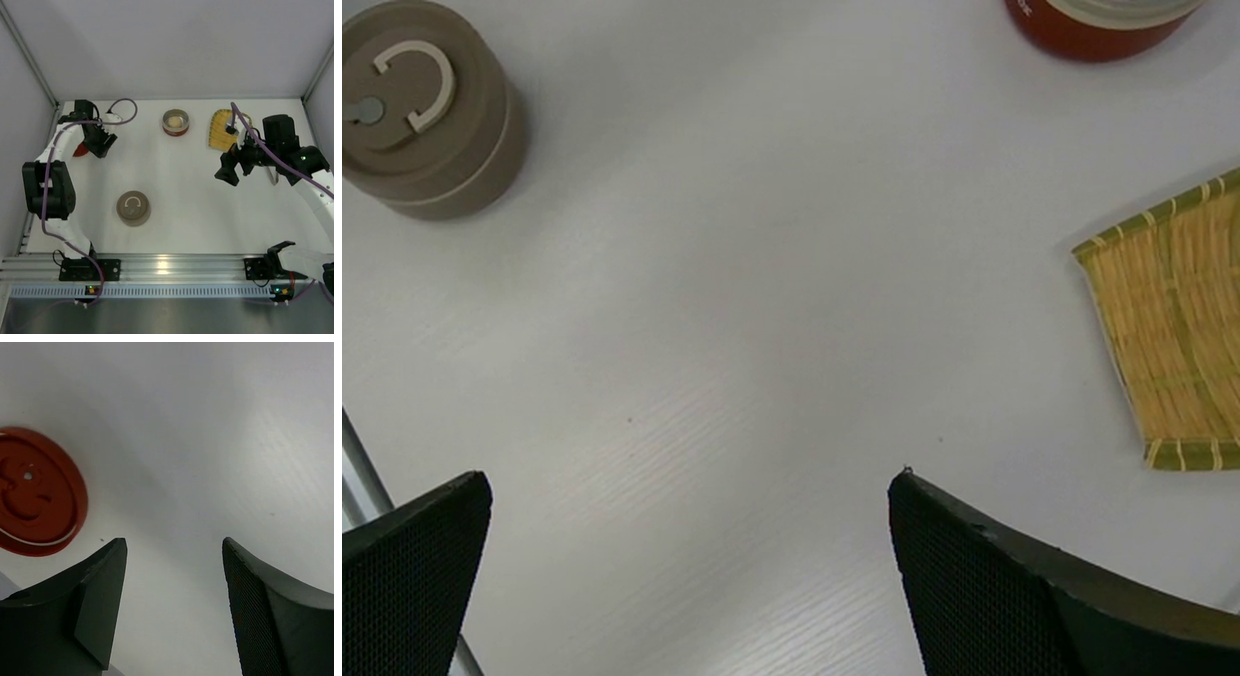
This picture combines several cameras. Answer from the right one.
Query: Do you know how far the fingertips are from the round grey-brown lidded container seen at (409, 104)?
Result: 33.6 centimeters from the fingertips.
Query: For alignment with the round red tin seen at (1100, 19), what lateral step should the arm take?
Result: Roughly 22.2 centimeters to the right for the round red tin seen at (1100, 19).
